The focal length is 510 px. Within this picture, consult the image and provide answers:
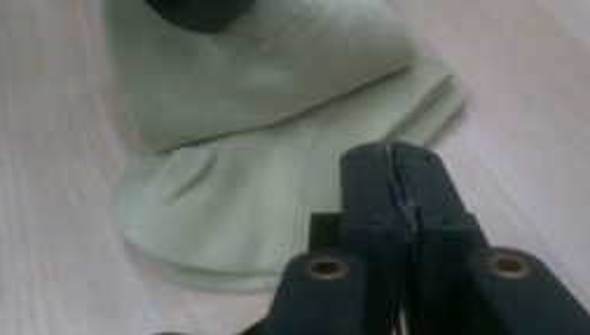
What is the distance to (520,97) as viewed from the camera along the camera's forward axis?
0.146 meters

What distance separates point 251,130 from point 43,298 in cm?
7.3

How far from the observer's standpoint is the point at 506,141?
5.51 inches

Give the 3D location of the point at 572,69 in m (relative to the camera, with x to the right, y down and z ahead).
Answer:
(0.084, -0.030, 0.147)

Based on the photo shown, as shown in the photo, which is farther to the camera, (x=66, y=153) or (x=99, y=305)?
(x=66, y=153)

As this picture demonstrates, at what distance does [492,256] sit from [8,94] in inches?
6.96

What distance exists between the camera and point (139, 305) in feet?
0.458

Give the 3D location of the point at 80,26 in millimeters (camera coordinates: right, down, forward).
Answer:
(-80, -53, 195)

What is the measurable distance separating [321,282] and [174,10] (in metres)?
0.066

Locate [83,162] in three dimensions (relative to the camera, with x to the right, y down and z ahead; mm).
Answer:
(-66, -2, 165)

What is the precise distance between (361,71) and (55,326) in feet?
0.348

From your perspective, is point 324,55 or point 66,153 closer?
point 324,55

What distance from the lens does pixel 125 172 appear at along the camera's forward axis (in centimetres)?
16.0

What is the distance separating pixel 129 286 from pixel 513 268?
108mm

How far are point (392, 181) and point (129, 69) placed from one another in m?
0.091

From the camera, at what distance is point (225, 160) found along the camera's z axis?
0.497 ft

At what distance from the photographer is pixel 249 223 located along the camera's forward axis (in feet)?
0.472

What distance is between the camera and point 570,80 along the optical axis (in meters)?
0.145

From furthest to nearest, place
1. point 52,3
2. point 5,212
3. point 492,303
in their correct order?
point 52,3
point 5,212
point 492,303

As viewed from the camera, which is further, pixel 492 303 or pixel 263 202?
pixel 263 202

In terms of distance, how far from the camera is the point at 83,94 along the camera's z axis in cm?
17.9

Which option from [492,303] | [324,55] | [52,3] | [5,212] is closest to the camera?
[492,303]

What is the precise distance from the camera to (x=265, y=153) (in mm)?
151
